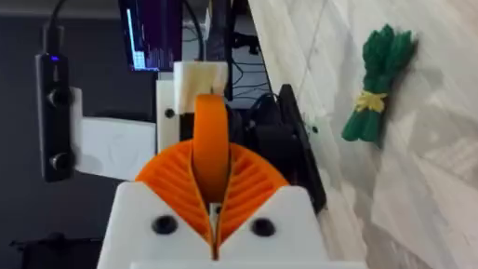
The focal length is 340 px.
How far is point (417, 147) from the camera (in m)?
0.26
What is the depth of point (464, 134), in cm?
22.0
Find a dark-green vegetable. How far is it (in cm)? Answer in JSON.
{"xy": [378, 81], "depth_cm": 28.4}
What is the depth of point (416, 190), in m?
0.26
